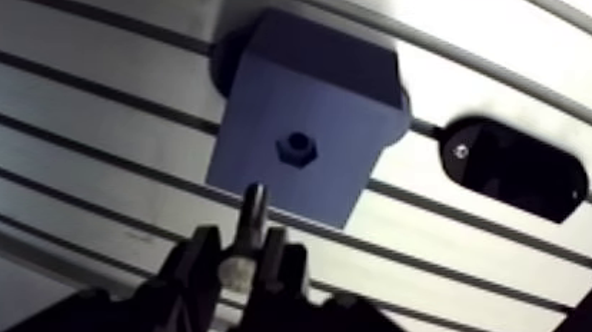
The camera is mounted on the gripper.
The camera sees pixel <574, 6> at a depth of 26.3 cm.
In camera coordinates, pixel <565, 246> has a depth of 35.8 cm.
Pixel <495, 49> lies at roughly 28.4 cm from the camera.
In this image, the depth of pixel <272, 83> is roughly 23.9 cm.
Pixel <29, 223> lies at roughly 40.7 cm from the camera.
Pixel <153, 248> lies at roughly 40.2 cm from the camera.
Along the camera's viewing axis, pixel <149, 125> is 34.3 cm out.
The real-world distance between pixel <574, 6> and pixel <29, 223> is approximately 41.7 cm.
